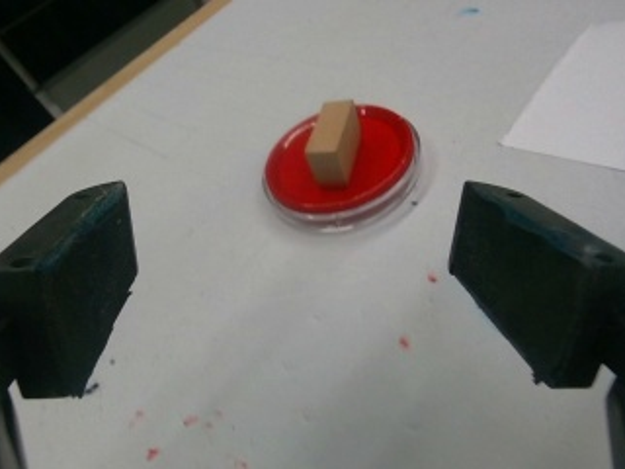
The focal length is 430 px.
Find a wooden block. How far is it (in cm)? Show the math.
Pixel: (333, 141)
Edges: (322, 186), (343, 102)
Size in the image = √((343 − 322)² + (186 − 102)²) = 87 px
Real size ≈ 4.0 cm
Depth = focal length × real size / size in the image = 430 × 4.0 / 87 = 19.8 cm
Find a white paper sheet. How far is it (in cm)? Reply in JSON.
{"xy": [604, 116], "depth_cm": 18.7}
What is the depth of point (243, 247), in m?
0.217
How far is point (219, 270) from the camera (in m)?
0.213
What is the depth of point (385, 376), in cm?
15.1
